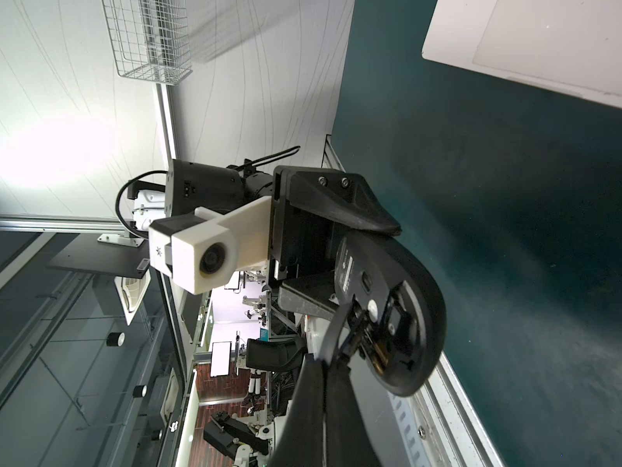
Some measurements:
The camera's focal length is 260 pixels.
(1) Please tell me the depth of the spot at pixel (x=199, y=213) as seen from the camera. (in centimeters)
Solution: Roughly 17.4 cm from the viewpoint.
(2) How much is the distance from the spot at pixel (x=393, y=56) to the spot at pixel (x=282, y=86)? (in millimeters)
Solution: Somewhere around 317 mm.
